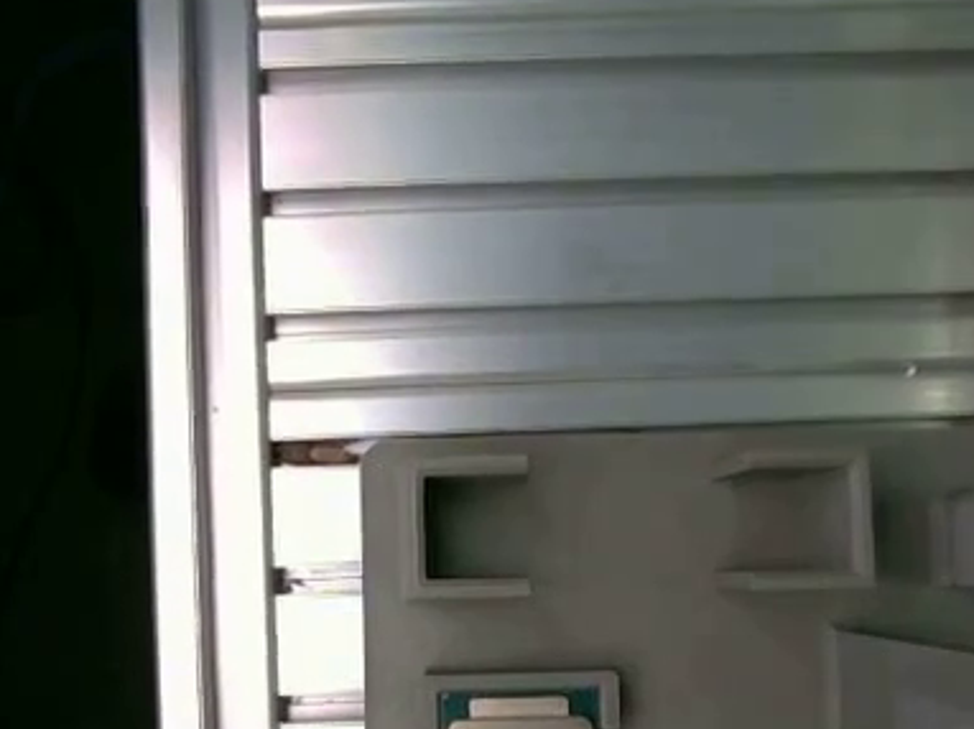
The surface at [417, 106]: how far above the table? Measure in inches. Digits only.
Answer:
0
